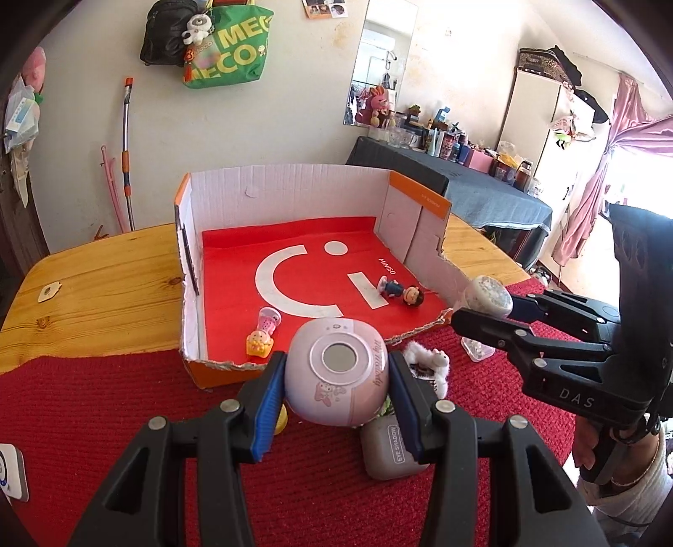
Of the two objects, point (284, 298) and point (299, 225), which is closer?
point (284, 298)

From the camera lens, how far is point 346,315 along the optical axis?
262 mm

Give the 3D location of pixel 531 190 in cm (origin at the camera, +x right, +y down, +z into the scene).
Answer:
(125.6, -65.5, 121.8)

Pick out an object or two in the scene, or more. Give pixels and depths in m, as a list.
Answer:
- round pink case (332, 373): 0.101 m
- grey eye-shadow case (387, 457): 0.146 m
- cardboard box (290, 185): 0.312 m

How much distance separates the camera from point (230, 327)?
0.226 metres

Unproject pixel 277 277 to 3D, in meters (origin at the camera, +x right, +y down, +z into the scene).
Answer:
(-0.069, -0.017, 0.293)

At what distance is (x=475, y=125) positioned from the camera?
4.381 ft

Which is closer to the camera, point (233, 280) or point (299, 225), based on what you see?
point (233, 280)

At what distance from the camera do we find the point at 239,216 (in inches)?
12.06

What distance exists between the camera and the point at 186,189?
212 mm

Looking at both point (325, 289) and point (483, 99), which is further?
point (483, 99)

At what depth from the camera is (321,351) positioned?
107 mm

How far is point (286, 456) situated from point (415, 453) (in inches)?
4.88

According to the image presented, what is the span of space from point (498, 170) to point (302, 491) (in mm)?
1745

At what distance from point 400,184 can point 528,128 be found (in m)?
1.867

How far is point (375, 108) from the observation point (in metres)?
1.067

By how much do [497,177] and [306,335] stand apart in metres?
1.697

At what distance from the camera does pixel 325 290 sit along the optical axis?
0.289 metres
